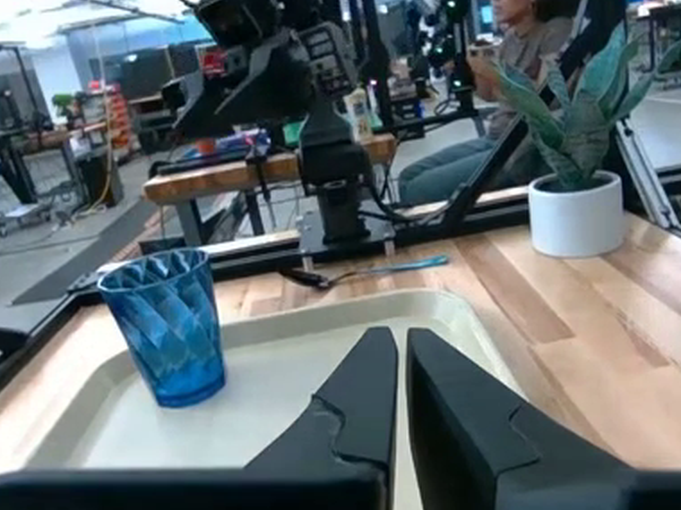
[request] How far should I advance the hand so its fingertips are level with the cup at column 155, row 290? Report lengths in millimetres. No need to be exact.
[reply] Approximately 309 millimeters
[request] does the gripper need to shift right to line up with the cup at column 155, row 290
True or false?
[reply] False
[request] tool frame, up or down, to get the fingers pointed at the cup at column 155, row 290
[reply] Down
